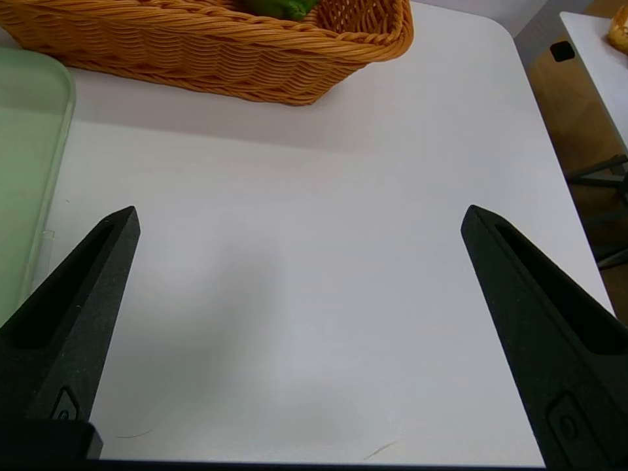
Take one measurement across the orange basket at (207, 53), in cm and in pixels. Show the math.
Actual size ≈ 24.5 cm
Edges: (41, 52), (405, 52)
Size in pixels = 405 − 41 = 364 px
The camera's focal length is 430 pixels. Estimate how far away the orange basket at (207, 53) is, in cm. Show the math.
Depth = focal length × actual size ÷ size in pixels = 430 × 24.5 ÷ 364 = 28.9 cm
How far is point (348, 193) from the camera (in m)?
0.315
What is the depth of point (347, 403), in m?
0.244
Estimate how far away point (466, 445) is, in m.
0.248
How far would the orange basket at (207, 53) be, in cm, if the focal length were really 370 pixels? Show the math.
Depth = focal length × actual size ÷ size in pixels = 370 × 24.5 ÷ 364 = 24.9 cm
